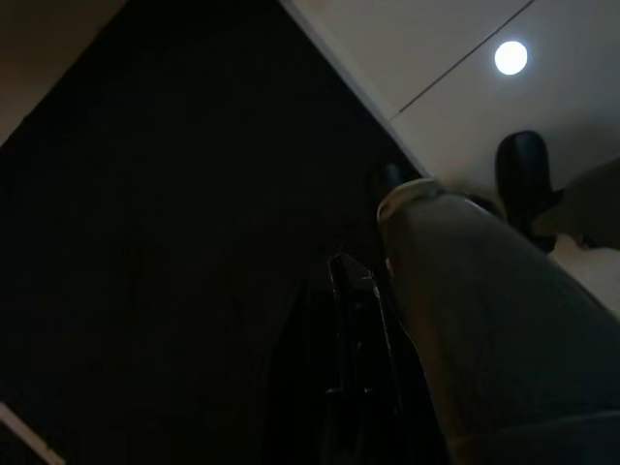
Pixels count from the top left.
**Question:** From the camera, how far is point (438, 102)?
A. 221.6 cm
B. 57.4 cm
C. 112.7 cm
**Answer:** B. 57.4 cm

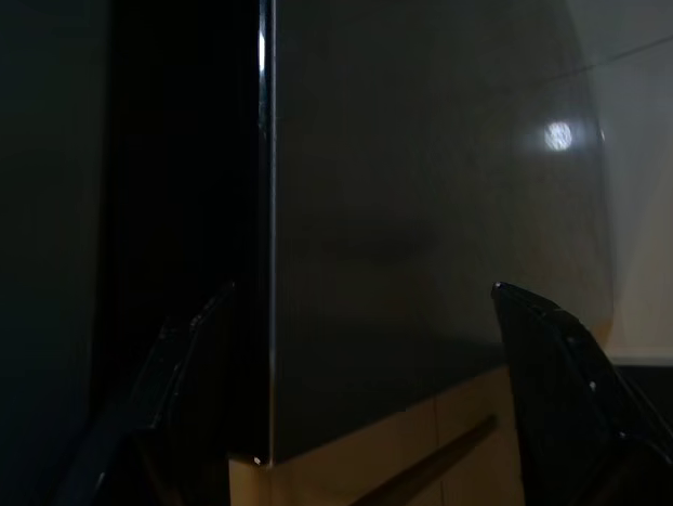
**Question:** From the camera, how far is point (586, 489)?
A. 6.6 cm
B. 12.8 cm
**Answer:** A. 6.6 cm

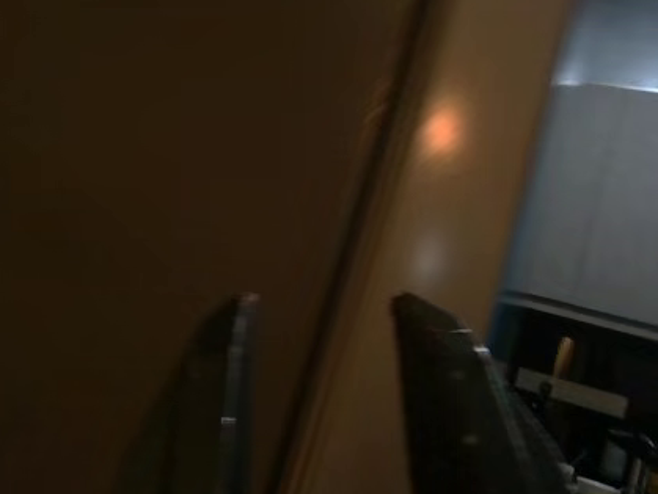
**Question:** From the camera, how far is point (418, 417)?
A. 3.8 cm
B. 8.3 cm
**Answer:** B. 8.3 cm

